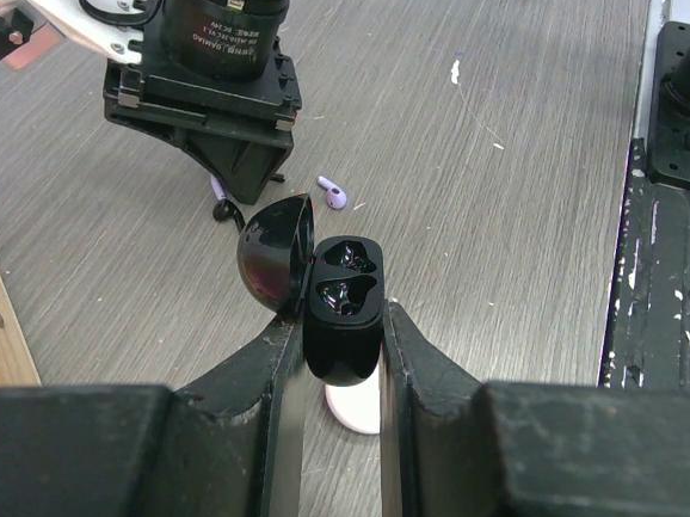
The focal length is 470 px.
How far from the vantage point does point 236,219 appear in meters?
0.325

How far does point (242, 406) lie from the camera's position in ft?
0.218

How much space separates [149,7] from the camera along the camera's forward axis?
0.239 meters

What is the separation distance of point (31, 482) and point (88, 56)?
48.8 centimetres

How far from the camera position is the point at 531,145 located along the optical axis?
364 millimetres

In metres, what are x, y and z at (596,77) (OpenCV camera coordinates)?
(0.220, -0.159, 0.405)

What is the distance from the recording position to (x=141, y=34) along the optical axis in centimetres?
23.0

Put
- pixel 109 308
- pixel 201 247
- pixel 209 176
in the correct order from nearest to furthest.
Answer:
pixel 109 308, pixel 201 247, pixel 209 176

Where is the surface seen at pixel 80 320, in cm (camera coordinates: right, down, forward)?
(-16.6, 3.9, 29.2)

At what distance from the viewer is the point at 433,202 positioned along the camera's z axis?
1.103ft

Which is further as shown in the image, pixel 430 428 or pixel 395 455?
pixel 395 455

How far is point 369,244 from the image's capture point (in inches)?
5.63

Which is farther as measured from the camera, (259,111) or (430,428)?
(259,111)

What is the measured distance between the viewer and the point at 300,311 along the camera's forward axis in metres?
0.122

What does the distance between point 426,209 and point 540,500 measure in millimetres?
308

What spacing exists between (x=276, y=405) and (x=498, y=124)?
352 millimetres

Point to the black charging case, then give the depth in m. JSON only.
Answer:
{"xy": [344, 348], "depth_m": 0.114}

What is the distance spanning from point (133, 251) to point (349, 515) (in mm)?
215
